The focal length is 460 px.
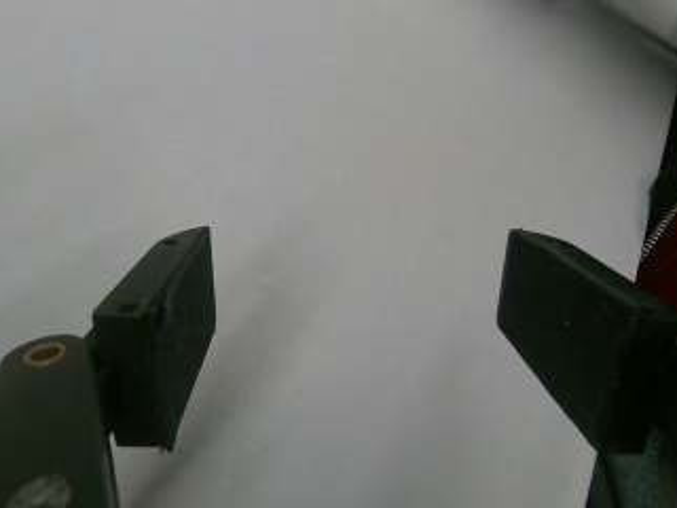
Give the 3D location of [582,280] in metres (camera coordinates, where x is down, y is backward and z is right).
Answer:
(0.005, -0.083, 0.043)

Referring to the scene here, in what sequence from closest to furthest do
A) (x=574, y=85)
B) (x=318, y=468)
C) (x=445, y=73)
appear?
(x=318, y=468), (x=445, y=73), (x=574, y=85)

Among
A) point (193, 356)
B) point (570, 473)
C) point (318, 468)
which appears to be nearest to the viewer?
point (193, 356)

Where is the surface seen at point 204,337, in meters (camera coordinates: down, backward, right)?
(0.017, -0.094, -0.028)

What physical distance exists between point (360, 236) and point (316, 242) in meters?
0.019

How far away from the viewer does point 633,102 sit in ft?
1.021

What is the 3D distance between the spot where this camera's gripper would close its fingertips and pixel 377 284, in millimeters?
66

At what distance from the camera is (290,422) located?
5.55 inches

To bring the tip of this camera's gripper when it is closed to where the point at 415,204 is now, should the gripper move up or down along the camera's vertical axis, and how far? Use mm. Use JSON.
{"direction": "up", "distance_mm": 24}

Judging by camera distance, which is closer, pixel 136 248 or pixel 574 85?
pixel 136 248

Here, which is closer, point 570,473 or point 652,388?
point 652,388

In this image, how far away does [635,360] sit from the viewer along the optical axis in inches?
2.88

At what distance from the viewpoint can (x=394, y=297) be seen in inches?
6.93

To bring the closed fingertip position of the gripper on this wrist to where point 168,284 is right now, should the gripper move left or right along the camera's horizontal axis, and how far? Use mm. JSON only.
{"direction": "left", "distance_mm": 31}

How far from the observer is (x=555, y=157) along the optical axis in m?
0.254

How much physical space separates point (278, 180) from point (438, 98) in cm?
11.0

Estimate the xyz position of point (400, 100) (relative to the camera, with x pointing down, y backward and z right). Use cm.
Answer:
(-7.6, -22.9, 3.0)

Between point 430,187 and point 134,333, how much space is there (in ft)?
0.545

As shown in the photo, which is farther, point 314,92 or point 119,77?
point 314,92

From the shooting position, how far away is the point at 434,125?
0.230 metres

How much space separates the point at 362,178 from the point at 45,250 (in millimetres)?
122

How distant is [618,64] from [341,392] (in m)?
0.317

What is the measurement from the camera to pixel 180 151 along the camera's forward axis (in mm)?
170

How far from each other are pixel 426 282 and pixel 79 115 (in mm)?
145

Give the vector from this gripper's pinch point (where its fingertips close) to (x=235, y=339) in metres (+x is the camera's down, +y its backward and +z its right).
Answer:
(0.026, -0.034, -0.036)

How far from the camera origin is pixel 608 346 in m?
0.077

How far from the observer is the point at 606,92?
0.305m
